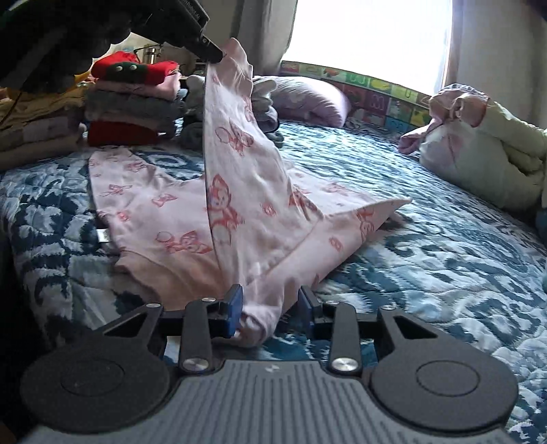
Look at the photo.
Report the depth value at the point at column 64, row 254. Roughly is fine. 187 millimeters
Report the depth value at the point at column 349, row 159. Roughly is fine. 662 millimeters
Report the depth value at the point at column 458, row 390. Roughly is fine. 39 millimeters
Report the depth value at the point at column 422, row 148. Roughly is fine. 927 millimeters
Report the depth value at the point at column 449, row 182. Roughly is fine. 795 millimeters
